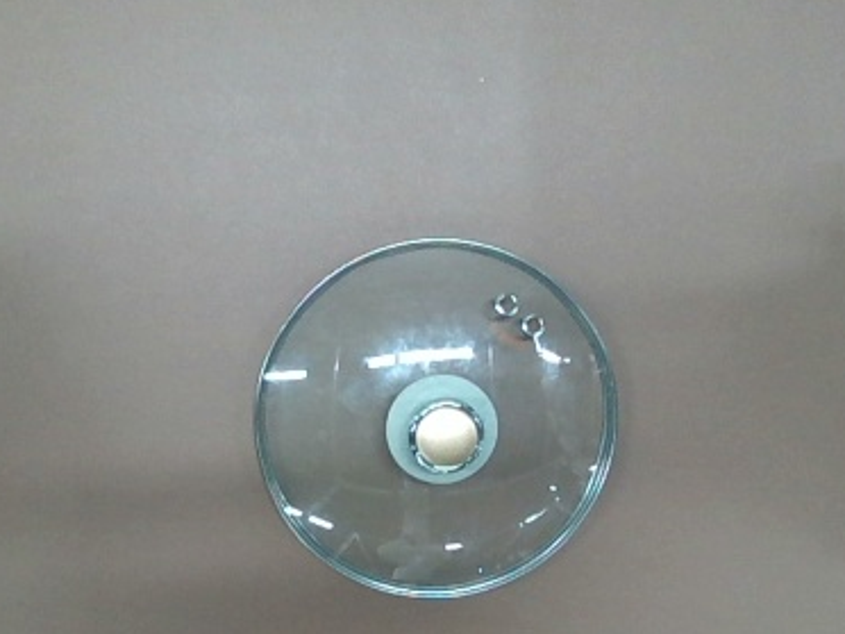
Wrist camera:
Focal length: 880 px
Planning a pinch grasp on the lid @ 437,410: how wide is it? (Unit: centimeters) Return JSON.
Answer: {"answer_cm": 23.7}
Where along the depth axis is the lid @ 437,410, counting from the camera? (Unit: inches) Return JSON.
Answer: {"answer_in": 21.1}
